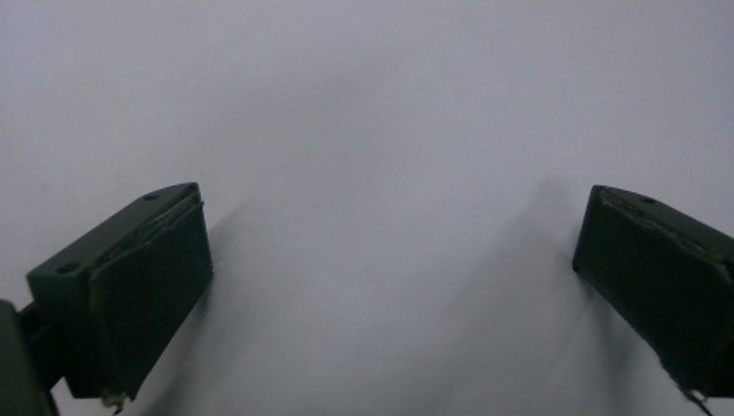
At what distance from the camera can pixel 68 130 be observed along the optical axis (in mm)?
111

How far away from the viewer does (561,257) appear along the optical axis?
10.0cm

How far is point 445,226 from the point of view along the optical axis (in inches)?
4.03

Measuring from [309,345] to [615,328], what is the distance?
0.249 feet

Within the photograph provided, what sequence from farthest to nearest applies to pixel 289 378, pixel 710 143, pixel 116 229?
1. pixel 710 143
2. pixel 289 378
3. pixel 116 229

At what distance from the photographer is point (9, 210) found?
0.330 ft

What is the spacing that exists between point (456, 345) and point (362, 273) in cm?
2.9

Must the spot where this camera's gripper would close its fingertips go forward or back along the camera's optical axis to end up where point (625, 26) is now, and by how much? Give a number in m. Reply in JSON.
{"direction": "forward", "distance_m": 0.021}

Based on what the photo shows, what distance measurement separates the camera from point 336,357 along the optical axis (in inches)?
3.49

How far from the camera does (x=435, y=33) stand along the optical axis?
0.129 m

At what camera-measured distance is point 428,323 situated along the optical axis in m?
0.092

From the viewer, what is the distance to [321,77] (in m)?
0.121

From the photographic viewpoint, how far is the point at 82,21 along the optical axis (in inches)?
5.07

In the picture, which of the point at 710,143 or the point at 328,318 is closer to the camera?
the point at 328,318

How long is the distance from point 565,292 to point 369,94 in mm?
80

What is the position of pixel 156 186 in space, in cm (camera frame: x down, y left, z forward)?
(-0.6, 5.9, 10.5)

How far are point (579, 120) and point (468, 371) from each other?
3.29 inches

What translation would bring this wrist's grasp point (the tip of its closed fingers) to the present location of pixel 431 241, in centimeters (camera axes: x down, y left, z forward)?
(0.7, -0.7, -1.1)

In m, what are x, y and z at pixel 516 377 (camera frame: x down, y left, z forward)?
(0.040, -0.035, 0.088)

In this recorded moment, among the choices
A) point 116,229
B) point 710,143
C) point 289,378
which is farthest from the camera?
point 710,143

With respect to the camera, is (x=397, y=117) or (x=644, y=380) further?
(x=397, y=117)

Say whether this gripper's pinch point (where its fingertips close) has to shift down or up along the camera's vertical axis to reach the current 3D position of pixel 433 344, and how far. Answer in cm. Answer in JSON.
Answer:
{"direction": "down", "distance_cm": 3.1}

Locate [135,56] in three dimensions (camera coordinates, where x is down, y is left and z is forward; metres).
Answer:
(-0.050, 0.077, 0.123)

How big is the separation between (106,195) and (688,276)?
133 mm

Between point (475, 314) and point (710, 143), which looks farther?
point (710, 143)

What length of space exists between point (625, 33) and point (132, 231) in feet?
0.530

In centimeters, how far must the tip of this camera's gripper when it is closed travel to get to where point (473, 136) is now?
3.3
